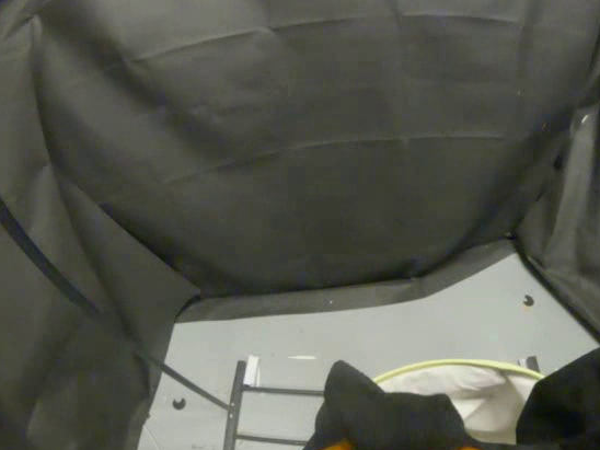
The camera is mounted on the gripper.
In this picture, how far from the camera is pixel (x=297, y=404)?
84.3 cm

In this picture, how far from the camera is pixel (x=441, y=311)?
101.9 cm

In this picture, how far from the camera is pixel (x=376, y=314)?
105.8 cm

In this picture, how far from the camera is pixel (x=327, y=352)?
98.0 cm

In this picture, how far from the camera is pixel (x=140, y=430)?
82.5 cm

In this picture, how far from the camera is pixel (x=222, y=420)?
82.3 cm

